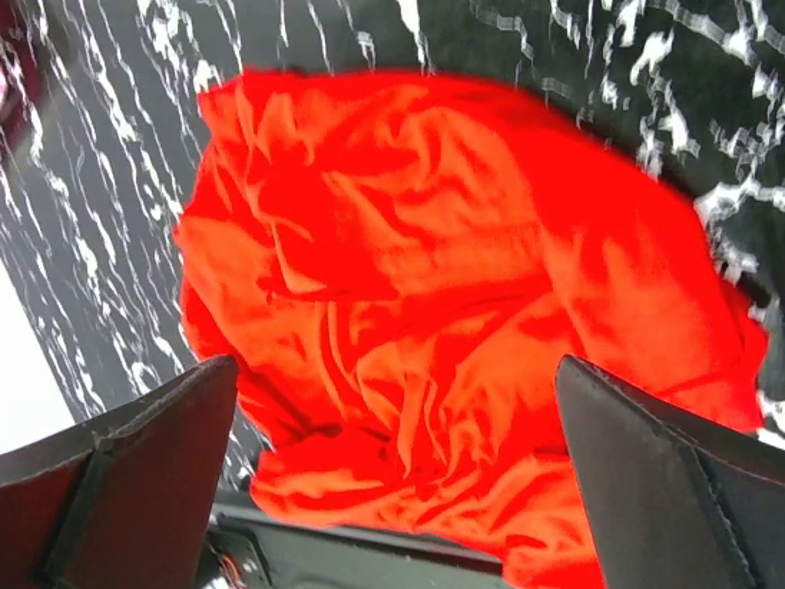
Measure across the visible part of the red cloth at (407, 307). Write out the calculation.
Actual size ≈ 40.9 cm
Edge pixels: (177, 231), (758, 423)
Apparent size = sqrt((758 - 177)^2 + (423 - 231)^2) = 612 px
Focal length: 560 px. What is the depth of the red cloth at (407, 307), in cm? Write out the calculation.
Depth = focal length * actual size / apparent size = 560 * 40.9 / 612 = 37.4 cm
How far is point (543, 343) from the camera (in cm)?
31.8
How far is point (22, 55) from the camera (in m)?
0.56
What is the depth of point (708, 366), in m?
0.27
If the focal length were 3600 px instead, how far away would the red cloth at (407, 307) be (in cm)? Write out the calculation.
Depth = focal length * actual size / apparent size = 3600 * 40.9 / 612 = 240.6 cm
